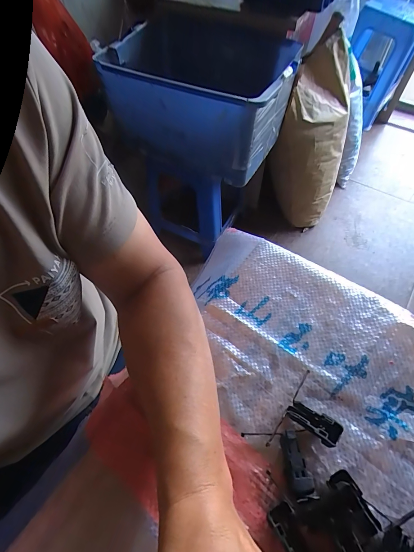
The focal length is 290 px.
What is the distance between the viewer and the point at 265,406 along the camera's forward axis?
0.939 ft

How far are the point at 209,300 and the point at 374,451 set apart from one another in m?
0.216

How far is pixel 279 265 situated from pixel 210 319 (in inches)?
4.52

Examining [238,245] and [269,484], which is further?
[238,245]

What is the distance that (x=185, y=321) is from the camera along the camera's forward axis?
26.5cm

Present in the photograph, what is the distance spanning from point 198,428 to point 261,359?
122 millimetres

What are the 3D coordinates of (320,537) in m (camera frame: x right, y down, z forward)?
(0.088, 0.204, 0.224)

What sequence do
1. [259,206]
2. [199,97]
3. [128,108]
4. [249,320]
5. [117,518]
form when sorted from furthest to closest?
1. [259,206]
2. [128,108]
3. [199,97]
4. [249,320]
5. [117,518]

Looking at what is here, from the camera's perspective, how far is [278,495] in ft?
0.812

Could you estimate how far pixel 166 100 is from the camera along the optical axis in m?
0.717

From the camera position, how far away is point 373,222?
1.359 metres

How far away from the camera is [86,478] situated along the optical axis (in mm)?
260

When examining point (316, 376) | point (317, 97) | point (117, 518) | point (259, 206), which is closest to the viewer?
point (117, 518)

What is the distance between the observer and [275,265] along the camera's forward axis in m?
0.371

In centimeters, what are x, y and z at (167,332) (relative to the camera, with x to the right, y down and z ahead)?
(-3.5, 5.1, 25.6)

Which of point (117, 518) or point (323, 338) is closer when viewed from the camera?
point (117, 518)

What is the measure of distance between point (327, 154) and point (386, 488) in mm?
1106

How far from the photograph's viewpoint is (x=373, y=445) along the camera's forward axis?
0.264 m

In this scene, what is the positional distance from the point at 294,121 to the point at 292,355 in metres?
0.863

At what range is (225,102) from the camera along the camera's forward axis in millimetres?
630

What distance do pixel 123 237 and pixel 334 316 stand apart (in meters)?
0.246

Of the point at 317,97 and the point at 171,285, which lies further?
the point at 317,97

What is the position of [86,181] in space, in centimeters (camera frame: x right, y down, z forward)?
(-9.2, -7.2, 21.9)
